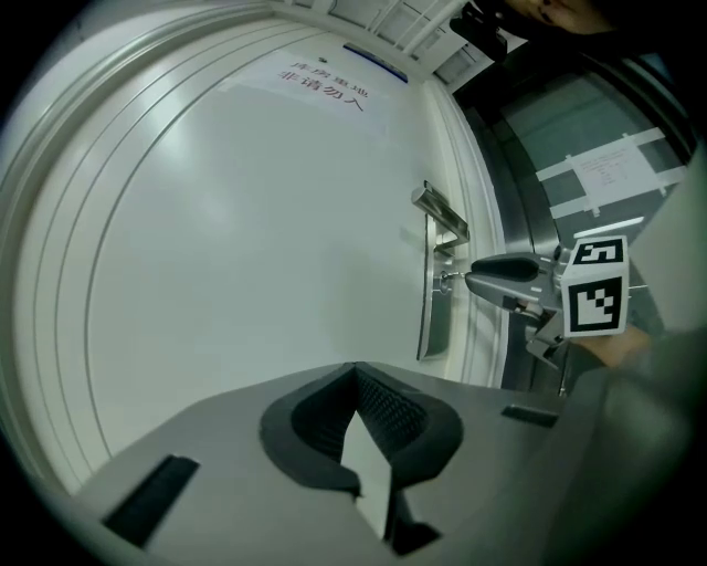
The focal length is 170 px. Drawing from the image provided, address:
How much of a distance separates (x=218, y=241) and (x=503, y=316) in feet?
1.639

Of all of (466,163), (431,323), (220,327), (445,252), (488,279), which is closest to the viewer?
(220,327)

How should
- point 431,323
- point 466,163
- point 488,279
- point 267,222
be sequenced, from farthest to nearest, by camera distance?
point 466,163 → point 431,323 → point 488,279 → point 267,222

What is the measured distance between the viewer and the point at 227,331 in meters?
0.131

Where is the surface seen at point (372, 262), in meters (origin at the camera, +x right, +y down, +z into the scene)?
(0.024, -0.026, 0.213)

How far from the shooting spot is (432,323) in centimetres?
24.2

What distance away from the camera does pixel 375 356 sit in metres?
0.200

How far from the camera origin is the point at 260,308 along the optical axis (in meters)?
0.148

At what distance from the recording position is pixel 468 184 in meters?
0.326

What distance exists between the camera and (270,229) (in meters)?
0.159

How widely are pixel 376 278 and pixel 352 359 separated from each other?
0.345ft

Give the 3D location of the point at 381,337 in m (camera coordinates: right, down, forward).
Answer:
(0.036, 0.072, 0.207)

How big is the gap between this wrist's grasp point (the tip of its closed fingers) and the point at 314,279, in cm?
10.1

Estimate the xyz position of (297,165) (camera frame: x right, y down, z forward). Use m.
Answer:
(-0.071, -0.147, 0.179)

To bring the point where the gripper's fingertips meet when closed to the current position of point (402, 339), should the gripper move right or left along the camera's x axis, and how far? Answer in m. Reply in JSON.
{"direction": "right", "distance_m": 0.061}

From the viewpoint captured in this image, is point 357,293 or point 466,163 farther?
point 466,163

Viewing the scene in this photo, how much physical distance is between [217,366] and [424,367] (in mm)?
276

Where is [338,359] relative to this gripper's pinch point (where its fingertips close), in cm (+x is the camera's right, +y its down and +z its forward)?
(-2.5, 3.5, 6.9)

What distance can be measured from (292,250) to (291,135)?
0.557 ft

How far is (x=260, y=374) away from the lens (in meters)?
0.139

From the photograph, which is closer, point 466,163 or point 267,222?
point 267,222

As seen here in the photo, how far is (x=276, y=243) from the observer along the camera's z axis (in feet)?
0.528

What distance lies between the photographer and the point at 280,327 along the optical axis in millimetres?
154

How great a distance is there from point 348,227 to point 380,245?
0.051 meters

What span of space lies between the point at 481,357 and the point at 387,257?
26.2 centimetres

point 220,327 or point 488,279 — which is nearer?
point 220,327

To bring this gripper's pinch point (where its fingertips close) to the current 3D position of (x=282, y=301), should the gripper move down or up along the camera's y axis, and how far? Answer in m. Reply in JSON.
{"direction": "up", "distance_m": 0.034}
